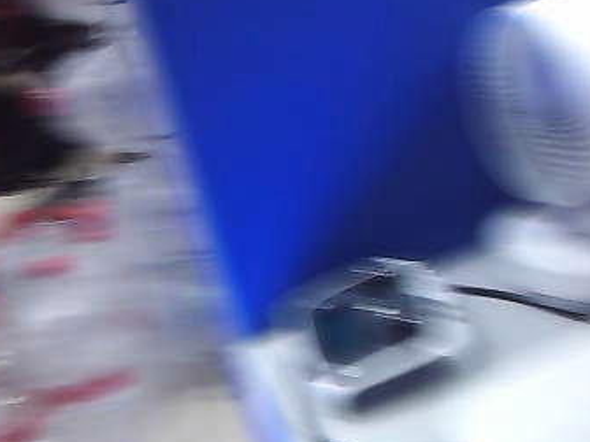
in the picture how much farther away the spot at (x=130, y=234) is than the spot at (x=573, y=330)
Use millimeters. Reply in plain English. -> The spot at (x=130, y=234) is more remote from the camera than the spot at (x=573, y=330) by 1094 mm.
